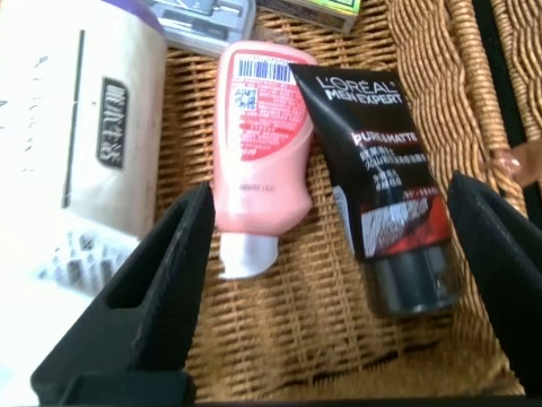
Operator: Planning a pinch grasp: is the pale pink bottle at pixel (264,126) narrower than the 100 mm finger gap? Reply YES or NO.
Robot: YES
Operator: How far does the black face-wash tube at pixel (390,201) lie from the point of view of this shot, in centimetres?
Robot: approximately 16.6 cm
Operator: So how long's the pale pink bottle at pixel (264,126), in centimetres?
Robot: approximately 11.4 cm
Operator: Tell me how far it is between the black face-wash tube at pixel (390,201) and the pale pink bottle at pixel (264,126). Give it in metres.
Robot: approximately 0.070 m
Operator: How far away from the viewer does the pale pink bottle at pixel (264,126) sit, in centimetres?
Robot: approximately 17.8 cm
